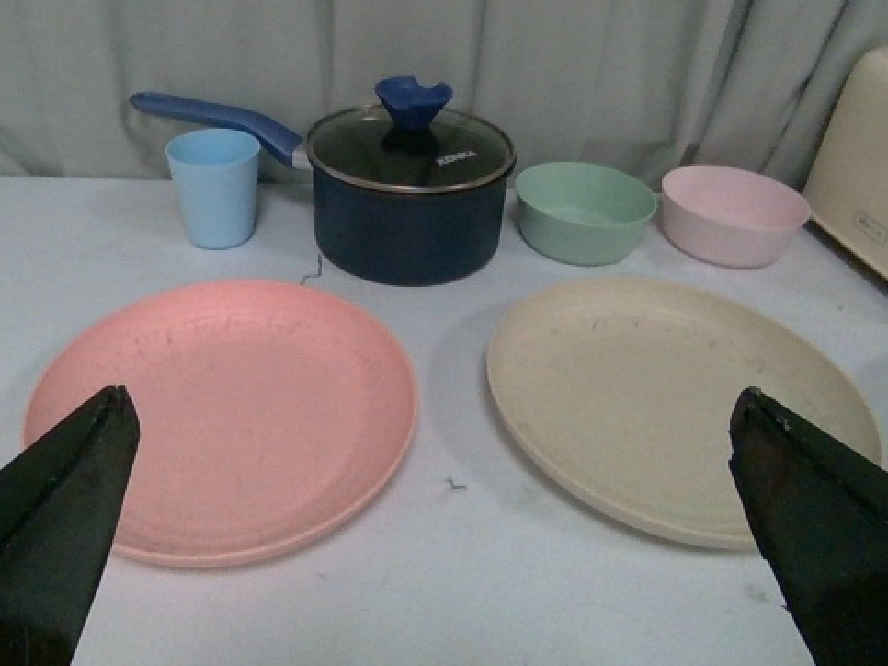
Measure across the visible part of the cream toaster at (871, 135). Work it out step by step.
Real size ≈ 18.1 cm
Opposite edges: (871, 52), (871, 267)
Size in the image = 267 − 52 = 215 px
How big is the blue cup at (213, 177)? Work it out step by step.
Real size ≈ 10.2 cm
Opposite edges: (213, 129), (213, 247)
Size in the image = 247 − 129 = 118 px
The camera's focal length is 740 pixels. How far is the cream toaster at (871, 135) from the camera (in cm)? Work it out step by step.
Distance = focal length × real size ÷ size in the image = 740 × 18.1 ÷ 215 = 62.3 cm
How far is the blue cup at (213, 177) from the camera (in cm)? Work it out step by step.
Distance = focal length × real size ÷ size in the image = 740 × 10.2 ÷ 118 = 64.0 cm
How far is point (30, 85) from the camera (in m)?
0.66
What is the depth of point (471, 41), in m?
0.63
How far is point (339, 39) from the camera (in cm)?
63.0
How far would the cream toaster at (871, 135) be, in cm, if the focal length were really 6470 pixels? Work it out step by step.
Distance = focal length × real size ÷ size in the image = 6470 × 18.1 ÷ 215 = 544.7 cm
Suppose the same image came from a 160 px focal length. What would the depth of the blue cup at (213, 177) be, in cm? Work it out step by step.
Distance = focal length × real size ÷ size in the image = 160 × 10.2 ÷ 118 = 13.8 cm
